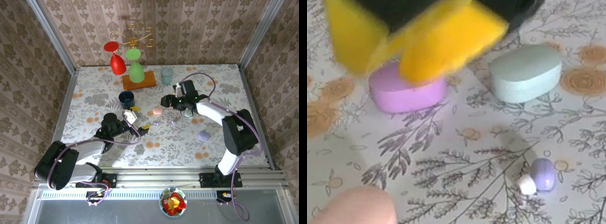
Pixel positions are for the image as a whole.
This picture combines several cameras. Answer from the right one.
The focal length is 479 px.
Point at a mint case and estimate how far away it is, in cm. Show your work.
Position in the image: (527, 74)
Endpoints: (494, 87), (561, 57)
Size in pixels = √((561 - 494)² + (87 - 57)²) = 73 px
Real size ≈ 5.7 cm
Distance from the camera = focal length × real size / size in pixels = 479 × 5.7 / 73 = 37.4 cm
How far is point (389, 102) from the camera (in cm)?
36.1
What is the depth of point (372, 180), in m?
0.318
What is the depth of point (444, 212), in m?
0.290
